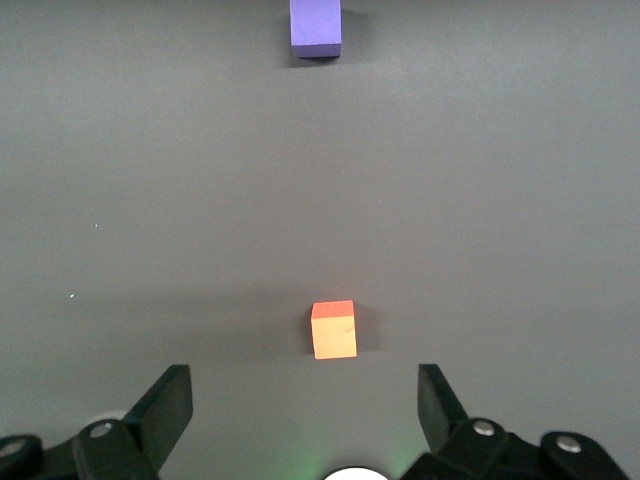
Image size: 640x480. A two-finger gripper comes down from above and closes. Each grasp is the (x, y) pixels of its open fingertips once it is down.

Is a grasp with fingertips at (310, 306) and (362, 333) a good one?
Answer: Yes

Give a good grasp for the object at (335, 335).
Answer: [[307, 330], [361, 326]]

